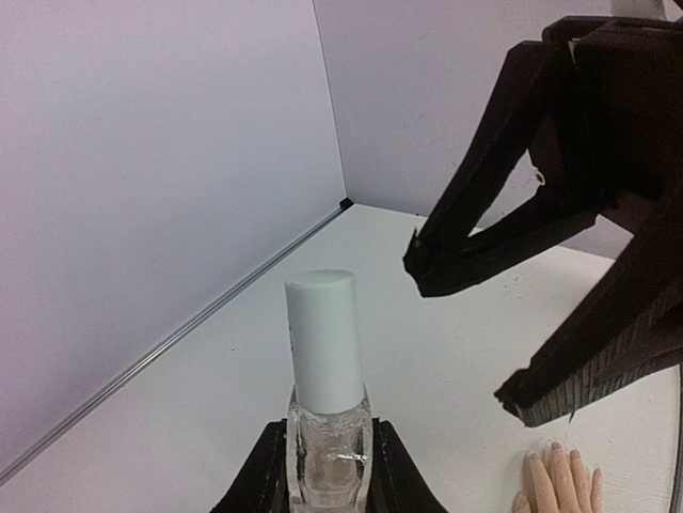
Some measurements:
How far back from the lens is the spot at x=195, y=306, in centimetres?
61.9 cm

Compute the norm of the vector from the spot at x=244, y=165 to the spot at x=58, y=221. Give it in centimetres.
34.8 cm

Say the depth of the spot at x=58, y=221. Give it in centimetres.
40.7 cm

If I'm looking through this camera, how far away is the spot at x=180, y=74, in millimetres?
507 mm

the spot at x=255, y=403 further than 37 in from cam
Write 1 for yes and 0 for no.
0

